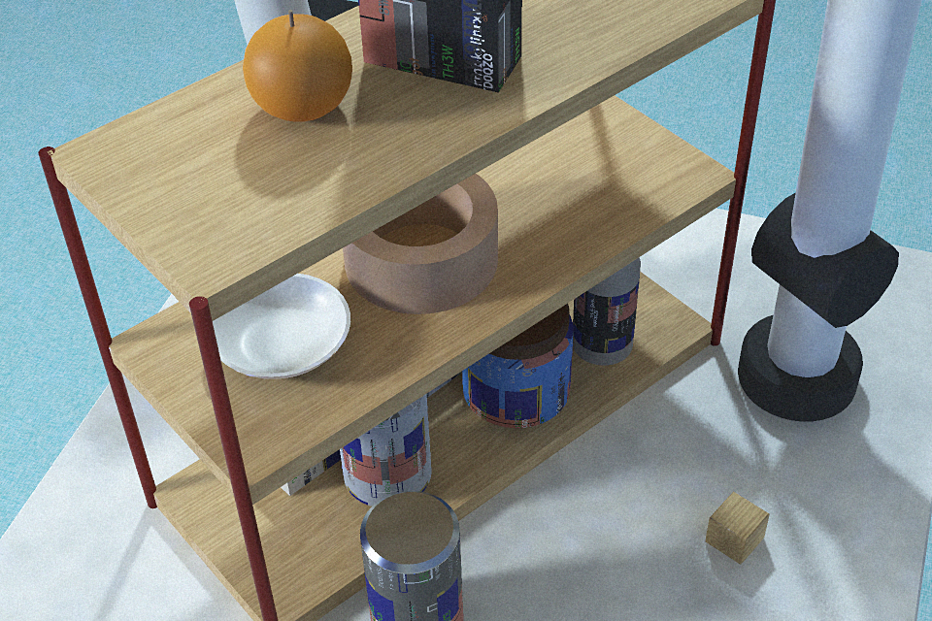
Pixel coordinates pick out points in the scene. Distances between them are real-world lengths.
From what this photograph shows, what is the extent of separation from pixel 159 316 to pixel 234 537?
184 mm

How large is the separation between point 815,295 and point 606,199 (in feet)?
0.56

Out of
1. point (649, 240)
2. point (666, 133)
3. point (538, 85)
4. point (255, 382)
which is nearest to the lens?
point (538, 85)

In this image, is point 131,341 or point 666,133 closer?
point 131,341

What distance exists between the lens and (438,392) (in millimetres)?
1129

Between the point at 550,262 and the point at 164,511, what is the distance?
35.6 centimetres

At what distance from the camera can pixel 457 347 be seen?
93.5 cm

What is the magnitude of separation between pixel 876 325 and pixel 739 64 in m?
1.68

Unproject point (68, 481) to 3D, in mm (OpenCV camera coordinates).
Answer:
(-315, 136, 1095)

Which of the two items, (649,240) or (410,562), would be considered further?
(649,240)

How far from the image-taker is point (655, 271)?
1248mm

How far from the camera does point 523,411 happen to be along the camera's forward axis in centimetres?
107.9

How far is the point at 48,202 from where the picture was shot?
2.53 metres

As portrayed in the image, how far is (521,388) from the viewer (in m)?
1.06

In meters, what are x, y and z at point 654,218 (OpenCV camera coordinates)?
(0.140, -0.068, 1.022)

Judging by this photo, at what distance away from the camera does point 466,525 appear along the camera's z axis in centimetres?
105.8

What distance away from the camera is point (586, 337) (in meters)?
1.13

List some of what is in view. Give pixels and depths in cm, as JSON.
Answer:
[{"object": "cube", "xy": [737, 528], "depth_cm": 101.2}, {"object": "can", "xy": [413, 559], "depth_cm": 89.2}]
